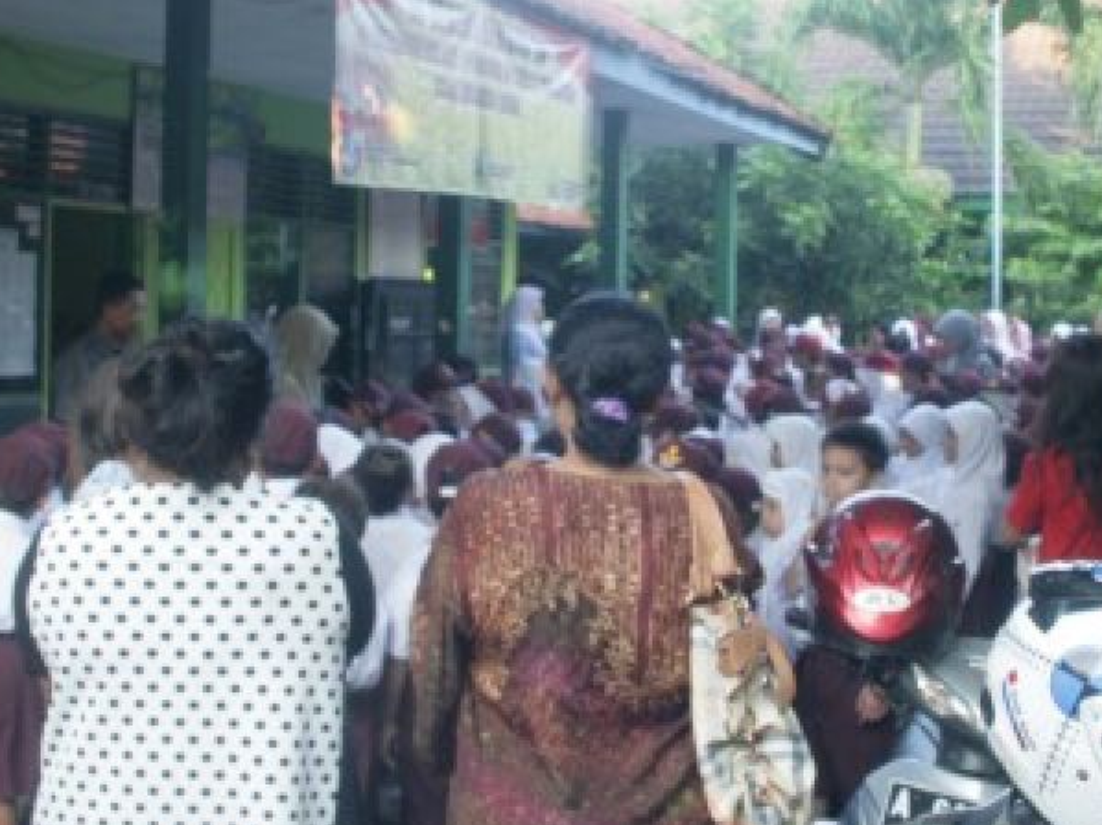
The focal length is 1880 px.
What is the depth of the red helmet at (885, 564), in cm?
277.3
